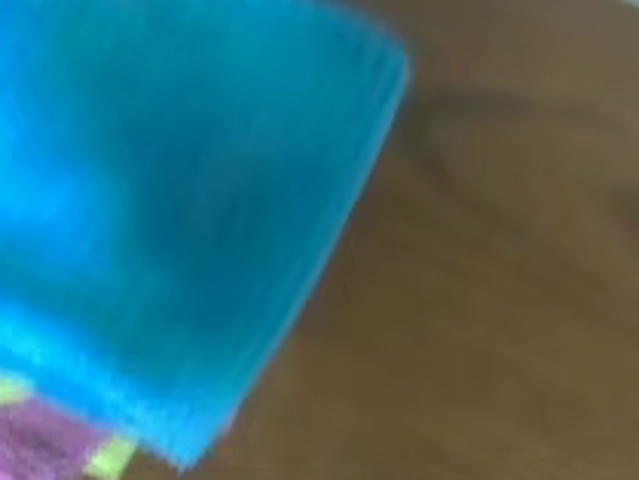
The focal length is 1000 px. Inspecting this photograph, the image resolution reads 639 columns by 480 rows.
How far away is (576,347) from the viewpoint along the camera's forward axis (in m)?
0.445

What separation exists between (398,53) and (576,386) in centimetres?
19.4

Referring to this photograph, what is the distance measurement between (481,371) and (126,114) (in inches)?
8.36

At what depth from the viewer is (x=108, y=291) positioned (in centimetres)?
27.7

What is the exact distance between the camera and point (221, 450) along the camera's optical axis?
387 millimetres

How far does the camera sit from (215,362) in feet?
0.963

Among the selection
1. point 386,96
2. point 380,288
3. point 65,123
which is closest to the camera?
point 65,123

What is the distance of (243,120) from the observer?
0.293 m

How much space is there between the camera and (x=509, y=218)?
0.449m

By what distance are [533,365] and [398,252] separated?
7.5 cm

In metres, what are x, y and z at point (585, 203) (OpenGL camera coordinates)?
(0.119, 0.017, -0.463)

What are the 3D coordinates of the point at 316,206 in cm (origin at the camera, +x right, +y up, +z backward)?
(-0.2, 1.0, -30.5)

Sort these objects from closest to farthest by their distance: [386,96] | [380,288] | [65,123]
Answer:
[65,123] → [386,96] → [380,288]

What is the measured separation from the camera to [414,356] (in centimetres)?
42.1

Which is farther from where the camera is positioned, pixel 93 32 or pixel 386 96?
pixel 386 96

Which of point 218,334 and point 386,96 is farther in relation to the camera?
point 386,96

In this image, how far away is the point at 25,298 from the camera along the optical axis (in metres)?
0.267

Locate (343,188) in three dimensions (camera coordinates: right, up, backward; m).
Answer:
(0.007, 0.016, -0.310)

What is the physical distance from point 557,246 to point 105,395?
243mm

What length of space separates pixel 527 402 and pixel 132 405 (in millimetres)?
205

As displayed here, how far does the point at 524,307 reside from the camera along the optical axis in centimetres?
44.2

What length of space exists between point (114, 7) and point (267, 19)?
1.84 inches
